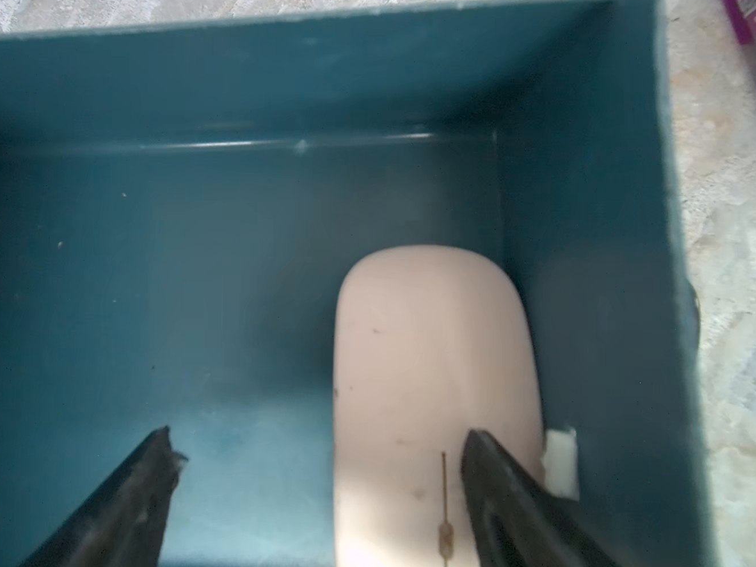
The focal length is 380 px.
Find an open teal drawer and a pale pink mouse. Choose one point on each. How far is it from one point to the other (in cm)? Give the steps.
Open teal drawer: pixel (217, 68), depth: about 9.7 cm
Pale pink mouse: pixel (432, 366), depth: about 11.0 cm
Gap across the image: about 9.4 cm
Depth gap = 11.0 - 9.7 = 1.3 cm
Straight-line distance = sqrt(gap across the image^2 + depth gap^2) = sqrt(9.4^2 + 1.3^2) = 9.5 cm
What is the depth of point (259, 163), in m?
0.139
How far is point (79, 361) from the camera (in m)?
0.131
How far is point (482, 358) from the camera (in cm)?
11.2
